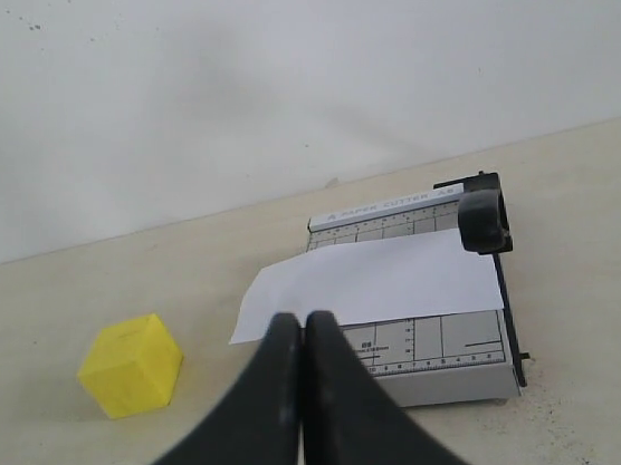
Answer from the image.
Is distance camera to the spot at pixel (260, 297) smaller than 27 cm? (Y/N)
N

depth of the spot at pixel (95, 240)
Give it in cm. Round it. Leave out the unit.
89

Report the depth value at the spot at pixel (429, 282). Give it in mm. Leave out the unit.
446

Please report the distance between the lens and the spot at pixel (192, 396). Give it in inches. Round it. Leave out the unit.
20

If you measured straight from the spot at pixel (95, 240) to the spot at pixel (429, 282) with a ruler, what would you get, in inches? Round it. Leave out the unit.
25

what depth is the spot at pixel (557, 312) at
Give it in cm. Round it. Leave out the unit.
42

